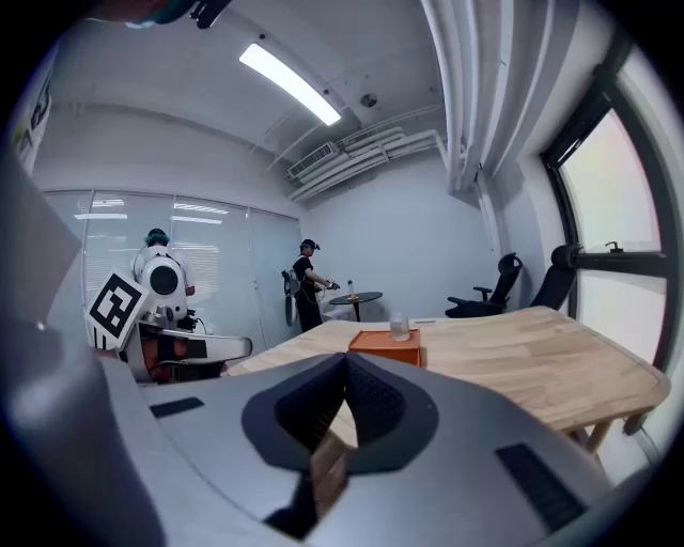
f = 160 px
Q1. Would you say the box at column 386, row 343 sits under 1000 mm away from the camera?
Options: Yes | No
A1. Yes

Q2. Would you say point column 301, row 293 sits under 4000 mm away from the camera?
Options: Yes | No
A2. Yes

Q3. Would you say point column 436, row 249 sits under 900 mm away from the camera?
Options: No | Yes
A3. No

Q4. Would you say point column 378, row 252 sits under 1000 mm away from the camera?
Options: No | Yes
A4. No

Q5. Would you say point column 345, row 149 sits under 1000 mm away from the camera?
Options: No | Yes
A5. No

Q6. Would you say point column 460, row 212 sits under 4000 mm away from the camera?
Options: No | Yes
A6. Yes

